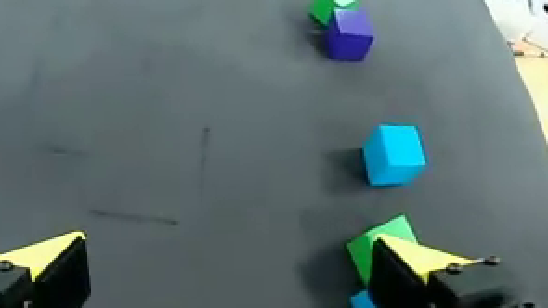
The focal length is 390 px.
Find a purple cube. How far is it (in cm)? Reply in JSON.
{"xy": [348, 34], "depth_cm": 29.3}
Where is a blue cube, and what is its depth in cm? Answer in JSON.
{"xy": [392, 153], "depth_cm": 23.4}
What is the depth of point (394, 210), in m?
0.241
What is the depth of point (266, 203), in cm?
23.7
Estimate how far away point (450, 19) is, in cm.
37.8
